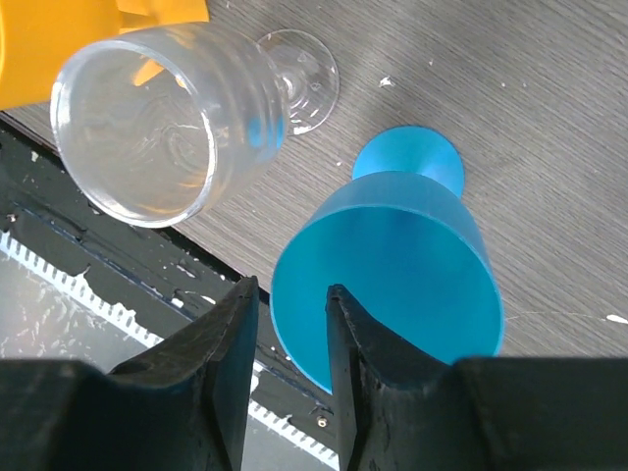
Let me know the depth of the surface at x=491, y=320. Round it. Reply in plain English.
Answer: Roughly 15 cm.
Depth to the surface at x=166, y=282, please. Round it. Reply in plain English.
Answer: About 38 cm.
What is the Euclidean distance between the surface at x=491, y=320 and the surface at x=166, y=282? Round it. Reply in plain English.
Answer: Looks like 31 cm.
From this vantage point, how far off is the surface at x=602, y=311? Round it. Reply in plain English.
Answer: Close to 30 cm.
Can you tell me whether the surface at x=169, y=269 or the surface at x=96, y=49 is closer to the camera? Reply in plain English.
Answer: I'd say the surface at x=96, y=49.
